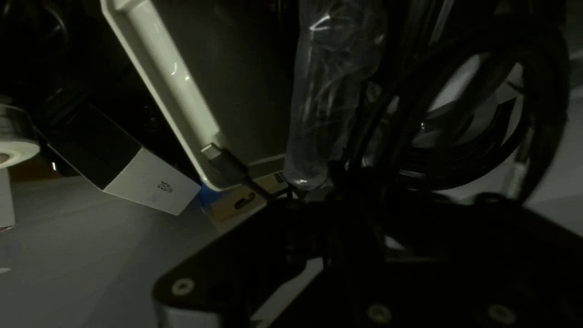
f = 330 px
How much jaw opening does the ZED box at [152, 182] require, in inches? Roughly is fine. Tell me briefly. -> The estimated width of the ZED box at [152, 182] is 2in.
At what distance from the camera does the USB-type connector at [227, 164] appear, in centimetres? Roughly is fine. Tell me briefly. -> Looking through the camera, the USB-type connector at [227, 164] is about 17cm away.
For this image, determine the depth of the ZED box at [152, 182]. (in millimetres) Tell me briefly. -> The ZED box at [152, 182] lies at roughly 303mm from the camera.
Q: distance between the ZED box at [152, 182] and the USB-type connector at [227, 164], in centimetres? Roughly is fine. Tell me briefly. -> The ZED box at [152, 182] and the USB-type connector at [227, 164] sit about 17cm from each other.
